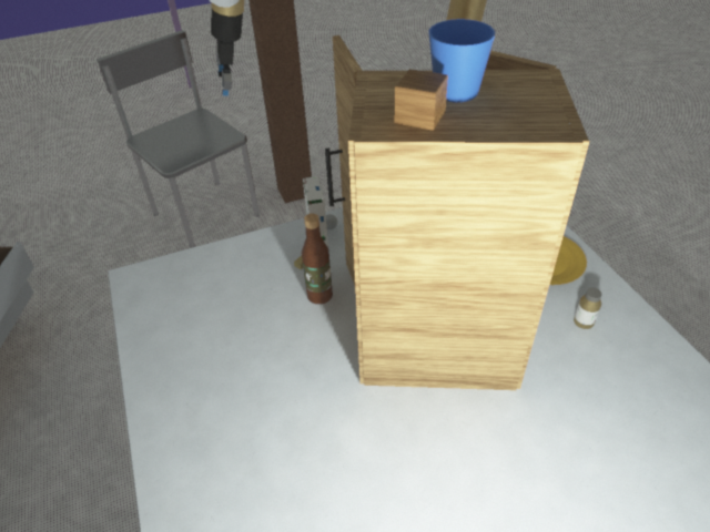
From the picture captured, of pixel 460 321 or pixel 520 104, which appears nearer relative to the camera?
pixel 520 104

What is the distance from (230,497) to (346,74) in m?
0.759

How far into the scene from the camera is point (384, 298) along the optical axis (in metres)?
1.006

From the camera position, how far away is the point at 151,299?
1.379m

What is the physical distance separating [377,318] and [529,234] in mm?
305

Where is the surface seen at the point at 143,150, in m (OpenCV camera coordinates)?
(-0.967, -0.530, 2.690)

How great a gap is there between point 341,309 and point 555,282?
0.496 m

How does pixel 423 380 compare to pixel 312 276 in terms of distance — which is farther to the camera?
pixel 312 276

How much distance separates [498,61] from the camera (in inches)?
38.39

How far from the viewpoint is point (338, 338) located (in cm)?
127.7

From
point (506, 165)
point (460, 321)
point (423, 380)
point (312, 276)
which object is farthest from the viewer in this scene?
point (312, 276)

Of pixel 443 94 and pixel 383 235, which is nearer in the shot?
pixel 443 94

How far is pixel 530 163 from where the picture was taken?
0.801 metres

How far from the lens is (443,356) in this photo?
110.6cm

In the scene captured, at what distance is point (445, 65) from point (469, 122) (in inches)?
3.39

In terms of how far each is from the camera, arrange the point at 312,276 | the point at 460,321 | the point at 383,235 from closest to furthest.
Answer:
the point at 383,235, the point at 460,321, the point at 312,276

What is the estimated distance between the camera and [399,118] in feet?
2.676

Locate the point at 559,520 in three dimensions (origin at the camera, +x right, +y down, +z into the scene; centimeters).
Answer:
(34.0, 42.3, 98.2)

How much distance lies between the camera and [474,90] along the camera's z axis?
85.5cm

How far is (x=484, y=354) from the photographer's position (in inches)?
43.05

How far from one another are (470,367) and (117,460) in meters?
1.513

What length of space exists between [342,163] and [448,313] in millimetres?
398

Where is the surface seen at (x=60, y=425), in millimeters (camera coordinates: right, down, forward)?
(-1099, 594, 2192)
